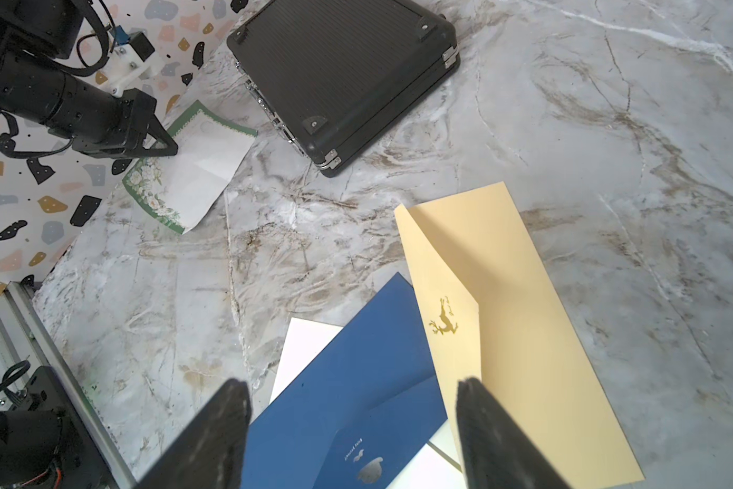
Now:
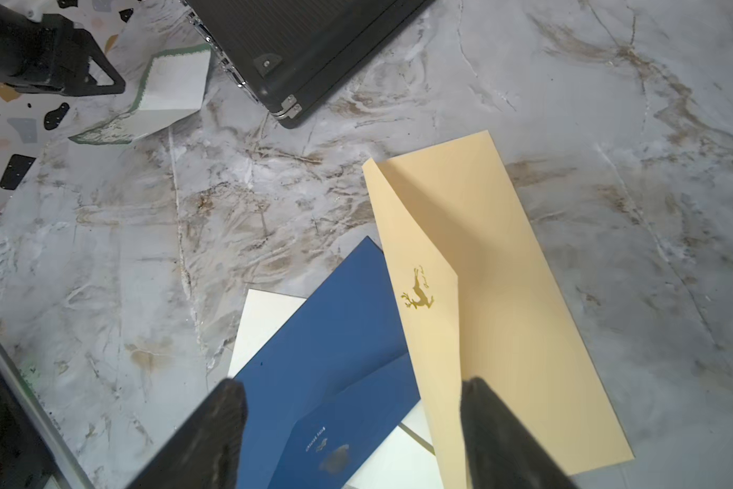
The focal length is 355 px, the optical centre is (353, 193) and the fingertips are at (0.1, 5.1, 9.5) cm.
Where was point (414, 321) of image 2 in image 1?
[441, 346]
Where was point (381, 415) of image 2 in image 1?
[411, 432]
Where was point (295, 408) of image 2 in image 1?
[332, 425]
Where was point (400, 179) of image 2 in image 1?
[427, 222]
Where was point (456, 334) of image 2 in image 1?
[478, 358]
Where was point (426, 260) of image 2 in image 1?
[451, 292]
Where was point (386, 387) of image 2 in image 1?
[415, 406]
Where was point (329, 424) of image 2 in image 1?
[365, 437]
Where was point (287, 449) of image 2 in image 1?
[328, 458]
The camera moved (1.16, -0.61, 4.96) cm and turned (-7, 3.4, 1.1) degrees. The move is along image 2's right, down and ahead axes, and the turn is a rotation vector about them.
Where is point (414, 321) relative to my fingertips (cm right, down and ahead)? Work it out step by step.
Match in image 1: (441, 346)
Lens distortion: small, but non-square pixels can throw off triangulation
Depth ≈ 24.1 cm
Right of the camera ≈ 4.1 cm
Down from the camera ≈ 8.1 cm
From the fingertips = (right, down, depth) - fingertips = (4.1, 8.1, 24.1) - (0.1, 5.1, 9.5) = (4.0, 3.0, 14.6) cm
Would closing now pinch that exact spot? no
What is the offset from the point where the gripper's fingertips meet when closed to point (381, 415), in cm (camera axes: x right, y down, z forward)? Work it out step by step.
Match in image 1: (411, 432)
Lens distortion: small
Without the rotation = (411, 432) rotated by (7, -3.4, -1.1) degrees = (390, 371)
Parallax in y = 371 - 415 = -44 px
Pixels from centre = 371 - 193 = 178 px
Depth = (focal length * move down - pixels from centre * move ahead) / parallax = (355 * (-0.61) - 178 * 4.96) / (-44) = (-216.55 - 882.88) / (-44) = -1099.43 / (-44) = 25.0 cm
Right of the camera ≈ 2.0 cm
Down from the camera ≈ 14.5 cm
From the fingertips = (right, down, depth) - fingertips = (2.0, 14.5, 25.0) - (0.1, 5.1, 9.5) = (1.9, 9.4, 15.5) cm
Would closing now pinch that exact spot? no
